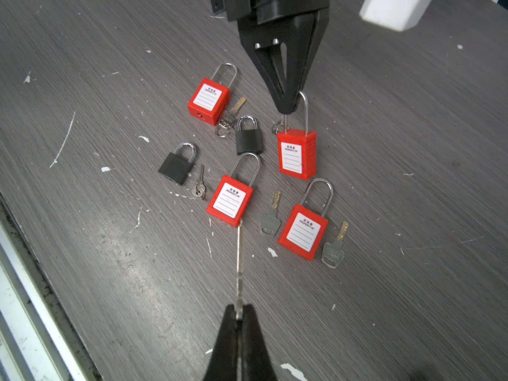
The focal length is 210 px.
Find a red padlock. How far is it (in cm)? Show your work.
Location: (300, 237)
Endpoints: (293, 208), (327, 224)
Span in the image = √((327 - 293)² + (224 - 208)²) = 38 px
True span ≈ 3.9 cm
Distance = focal length · true span / span in the image = 210 · 3.9 / 38 = 21.6 cm
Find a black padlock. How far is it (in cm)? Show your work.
Location: (175, 167)
Endpoints: (169, 178), (192, 143)
Span in the image = √((192 - 169)² + (178 - 143)²) = 42 px
True span ≈ 5.4 cm
Distance = focal length · true span / span in the image = 210 · 5.4 / 42 = 27.0 cm
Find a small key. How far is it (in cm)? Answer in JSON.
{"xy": [332, 257], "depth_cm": 23.8}
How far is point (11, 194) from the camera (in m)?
0.271
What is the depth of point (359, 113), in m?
0.286
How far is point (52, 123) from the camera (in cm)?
29.5
